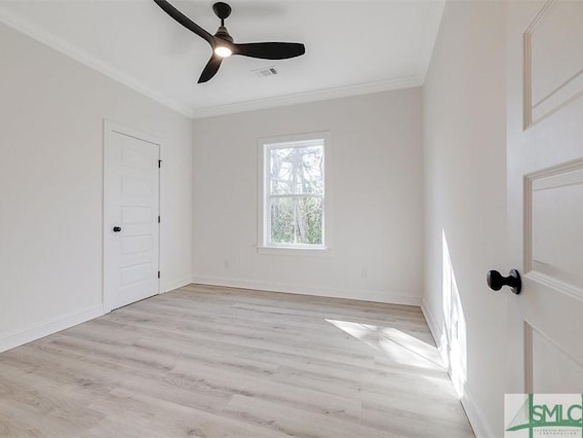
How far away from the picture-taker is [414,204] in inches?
137

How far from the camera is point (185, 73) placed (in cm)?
329

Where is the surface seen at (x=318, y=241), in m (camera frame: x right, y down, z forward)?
(0.38, 0.32, 3.98)

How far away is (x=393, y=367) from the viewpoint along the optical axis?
81.4 inches

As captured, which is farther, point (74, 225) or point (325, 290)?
point (325, 290)

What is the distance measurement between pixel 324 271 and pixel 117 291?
2.62 meters

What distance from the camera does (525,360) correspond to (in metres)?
0.77

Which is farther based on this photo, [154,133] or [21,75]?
[154,133]

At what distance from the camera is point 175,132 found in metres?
4.15

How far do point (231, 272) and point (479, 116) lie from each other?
3.70m

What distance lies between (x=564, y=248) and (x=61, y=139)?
142 inches

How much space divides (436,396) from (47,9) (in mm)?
4108

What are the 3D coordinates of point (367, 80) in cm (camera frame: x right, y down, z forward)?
(95, -172, 350)

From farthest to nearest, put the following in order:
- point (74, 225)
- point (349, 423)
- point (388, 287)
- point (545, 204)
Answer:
point (388, 287) > point (74, 225) > point (349, 423) > point (545, 204)

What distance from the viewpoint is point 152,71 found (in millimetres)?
3234

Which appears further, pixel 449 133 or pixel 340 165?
pixel 340 165

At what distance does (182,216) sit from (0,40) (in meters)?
2.65

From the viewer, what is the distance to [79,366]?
79.2 inches

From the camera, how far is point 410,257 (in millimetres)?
3508

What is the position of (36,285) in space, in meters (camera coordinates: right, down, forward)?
(-2.35, 0.61, 2.45)

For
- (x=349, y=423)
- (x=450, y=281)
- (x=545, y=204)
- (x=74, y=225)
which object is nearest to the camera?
(x=545, y=204)

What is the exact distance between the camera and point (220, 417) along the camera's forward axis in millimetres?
1520

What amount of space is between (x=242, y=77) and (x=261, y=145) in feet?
3.27
